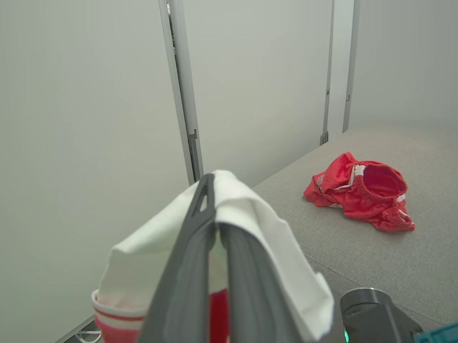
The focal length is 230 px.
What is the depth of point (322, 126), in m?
1.469
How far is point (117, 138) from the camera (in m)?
0.604
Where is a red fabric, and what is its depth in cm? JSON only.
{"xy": [368, 201], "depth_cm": 46.3}
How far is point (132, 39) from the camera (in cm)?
57.3
